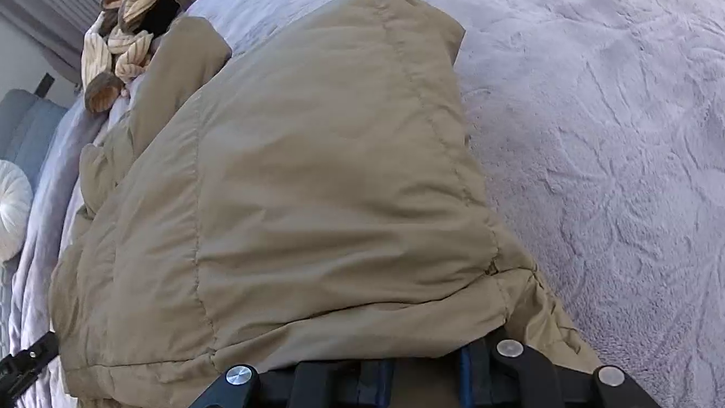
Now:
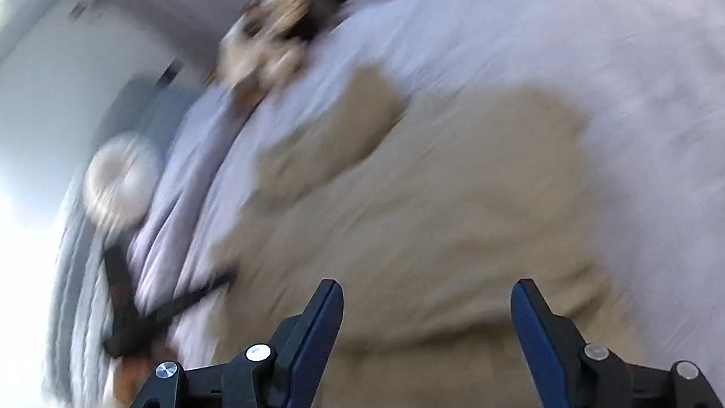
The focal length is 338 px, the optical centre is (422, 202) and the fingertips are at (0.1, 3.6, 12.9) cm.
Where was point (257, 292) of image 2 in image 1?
[77, 340]
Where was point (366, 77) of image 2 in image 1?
[179, 34]
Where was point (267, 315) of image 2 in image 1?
[86, 364]
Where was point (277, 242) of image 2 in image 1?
[81, 268]
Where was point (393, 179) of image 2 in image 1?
[172, 156]
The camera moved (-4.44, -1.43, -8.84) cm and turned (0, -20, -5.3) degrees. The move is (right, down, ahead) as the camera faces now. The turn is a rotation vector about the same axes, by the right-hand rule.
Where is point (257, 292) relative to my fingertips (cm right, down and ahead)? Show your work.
Same point in image 1: (77, 340)
Lens distortion: too large to triangulate
Depth ≈ 31.9 cm
Right of the camera ≈ -17.5 cm
Down from the camera ≈ 9.6 cm
Offset = (right, down, depth) − fingertips = (-17.5, 9.6, 31.9) − (0.1, 3.6, 12.9) = (-17.6, 6.0, 19.0) cm
Is that point where the fingertips would close? no
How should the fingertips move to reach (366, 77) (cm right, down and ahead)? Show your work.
Same point in image 1: (179, 34)
Lens distortion: too large to triangulate
Depth ≈ 32.9 cm
Right of the camera ≈ -5.8 cm
Down from the camera ≈ -12.9 cm
Offset = (right, down, depth) − fingertips = (-5.8, -12.9, 32.9) − (0.1, 3.6, 12.9) = (-5.9, -16.5, 20.0) cm
Is that point where the fingertips would close? no
